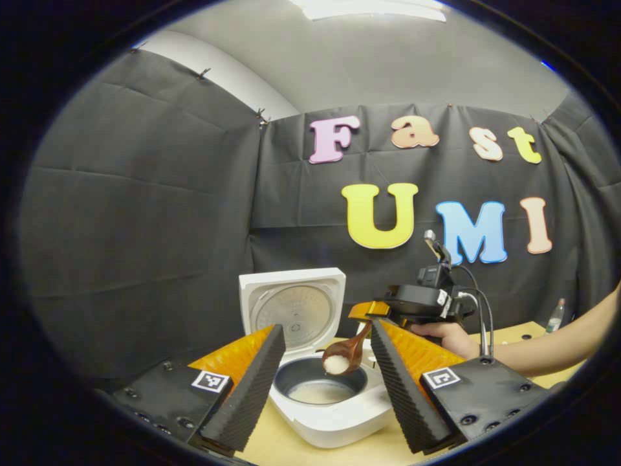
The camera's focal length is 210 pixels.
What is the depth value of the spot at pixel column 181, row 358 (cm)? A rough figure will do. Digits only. 60
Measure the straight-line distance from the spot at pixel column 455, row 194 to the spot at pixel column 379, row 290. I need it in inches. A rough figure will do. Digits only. 24
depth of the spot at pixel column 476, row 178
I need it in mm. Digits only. 698
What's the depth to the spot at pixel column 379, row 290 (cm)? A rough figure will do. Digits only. 86
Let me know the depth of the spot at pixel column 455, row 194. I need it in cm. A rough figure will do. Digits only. 75
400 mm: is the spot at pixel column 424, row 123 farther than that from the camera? yes
